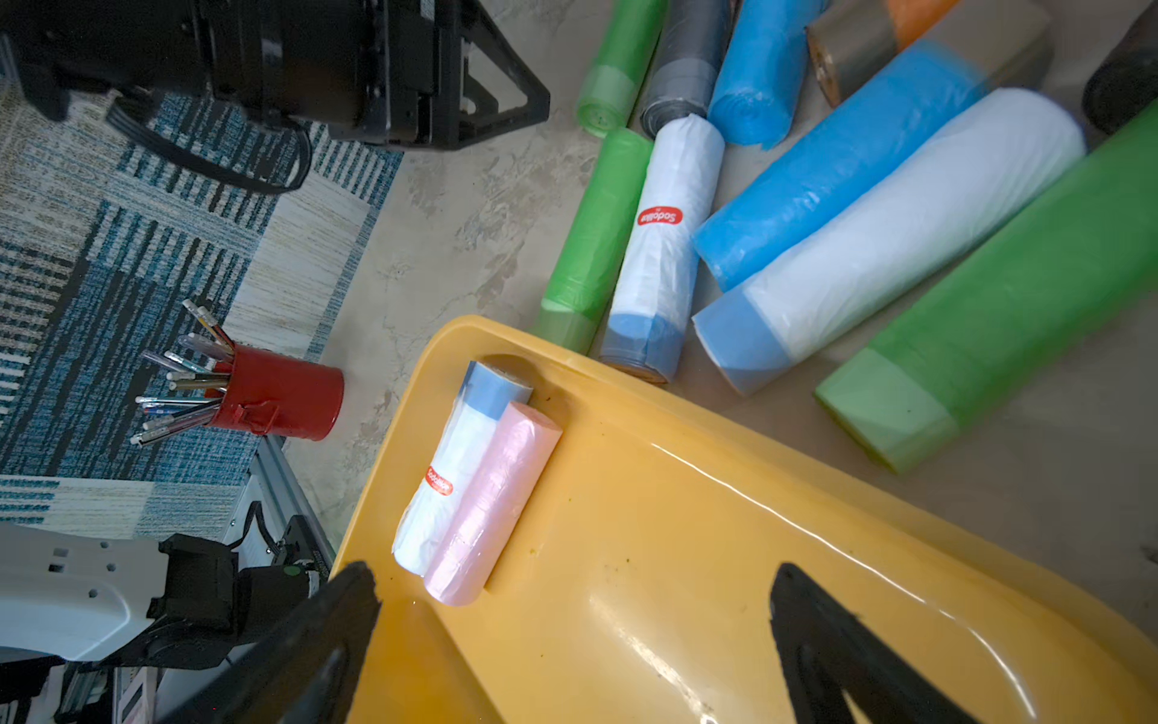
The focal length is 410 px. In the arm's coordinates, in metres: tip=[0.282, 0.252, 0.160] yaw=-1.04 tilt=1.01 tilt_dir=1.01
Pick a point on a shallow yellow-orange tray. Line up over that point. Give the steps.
Shallow yellow-orange tray: pixel (617, 622)
Spot straight below the gripper: (743, 563)
Offset right in the image ≈ -0.074 m
Offset up in the image ≈ -0.032 m
Image right, in the arm's axes = (cos(yaw), sin(yaw)) = (cos(-1.04), sin(-1.04)) = (0.506, -0.862)
Image up, in the arm's axes = (-sin(yaw), cos(yaw)) = (0.862, 0.506)
Move = offset right × image right + offset up × image up = -0.074 × (0.506, -0.862) + (-0.032) × (0.862, 0.506) = (-0.065, 0.048) m
New position = tip + move = (0.282, 0.252) + (-0.065, 0.048) = (0.217, 0.300) m
Length of the move = √((-0.065)² + 0.048²) = 0.081 m
Lined up before the move (within 0.02 m)? 0.081 ≥ 0.02, so no
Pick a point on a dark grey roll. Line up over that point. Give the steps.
Dark grey roll: pixel (689, 56)
Spot straight below the gripper: (743, 563)
Offset right in the image ≈ 0.019 m, after correcting for the viewing angle (in raw pixels, the point is left of the landing spot)
Offset up in the image ≈ 0.282 m
Image right, in the arm's axes = (cos(yaw), sin(yaw)) = (cos(-1.04), sin(-1.04)) = (0.506, -0.862)
Image up, in the arm's axes = (-sin(yaw), cos(yaw)) = (0.862, 0.506)
Move = offset right × image right + offset up × image up = 0.019 × (0.506, -0.862) + 0.282 × (0.862, 0.506) = (0.253, 0.126) m
New position = tip + move = (0.282, 0.252) + (0.253, 0.126) = (0.535, 0.378) m
Length of the move = √(0.253² + 0.126²) = 0.283 m
Lined up before the move (within 0.02 m)? 0.283 ≥ 0.02, so no
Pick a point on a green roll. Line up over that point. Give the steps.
Green roll: pixel (585, 275)
Spot straight below the gripper: (743, 563)
Offset right in the image ≈ -0.071 m
Offset up in the image ≈ 0.166 m
Image right, in the arm's axes = (cos(yaw), sin(yaw)) = (cos(-1.04), sin(-1.04)) = (0.506, -0.862)
Image up, in the arm's axes = (-sin(yaw), cos(yaw)) = (0.862, 0.506)
Move = offset right × image right + offset up × image up = -0.071 × (0.506, -0.862) + 0.166 × (0.862, 0.506) = (0.107, 0.145) m
New position = tip + move = (0.282, 0.252) + (0.107, 0.145) = (0.389, 0.397) m
Length of the move = √(0.107² + 0.145²) = 0.180 m
Lined up before the move (within 0.02 m)? 0.180 ≥ 0.02, so no
